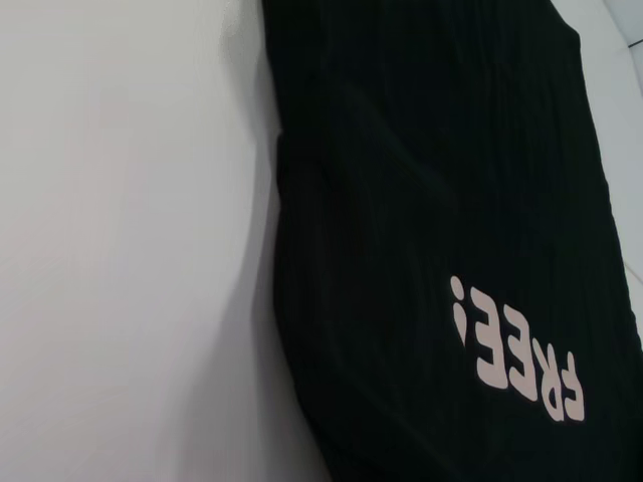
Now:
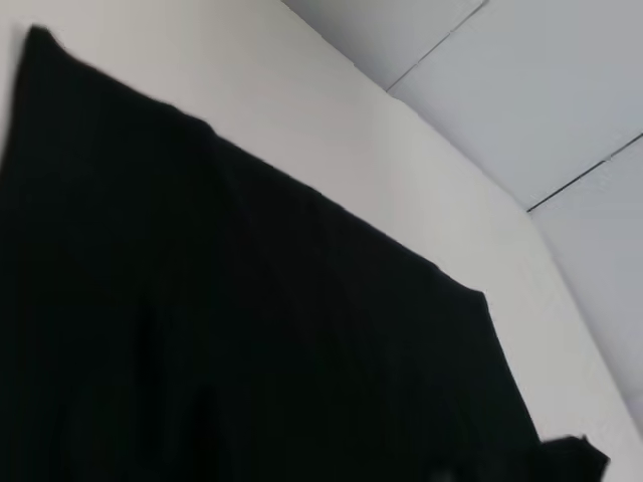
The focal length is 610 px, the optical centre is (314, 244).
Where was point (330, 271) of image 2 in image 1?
[483, 24]
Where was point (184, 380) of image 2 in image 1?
[385, 63]
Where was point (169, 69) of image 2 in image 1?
out of view
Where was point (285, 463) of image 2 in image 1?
[450, 162]
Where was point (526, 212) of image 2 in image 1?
[628, 47]
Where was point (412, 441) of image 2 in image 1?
[532, 190]
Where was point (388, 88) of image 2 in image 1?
out of view
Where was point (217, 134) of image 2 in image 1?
out of view
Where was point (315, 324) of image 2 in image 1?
[472, 65]
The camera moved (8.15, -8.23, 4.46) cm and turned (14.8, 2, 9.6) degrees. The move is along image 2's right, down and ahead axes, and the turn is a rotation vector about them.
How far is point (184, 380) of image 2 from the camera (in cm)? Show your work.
In image 1: (385, 63)
Lens distortion: small
With the camera's turn undone = (385, 63) rotated by (-14.8, -2, -9.6) degrees = (344, 218)
Shift in y = 218 − 380 = -162 px
Pixels from centre = 218 − 244 = -26 px
Depth = (focal length × move down − pixels from centre × move ahead) ÷ shift = (610 × (-8.23) − (-26) × 4.46) ÷ (-162) = (-5020.3 − (-115.96)) ÷ (-162) = -4904.34 ÷ (-162) = 30.3 cm
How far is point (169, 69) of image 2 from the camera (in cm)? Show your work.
In image 1: out of view, so can't triangulate
Depth ≈ 47.9 cm
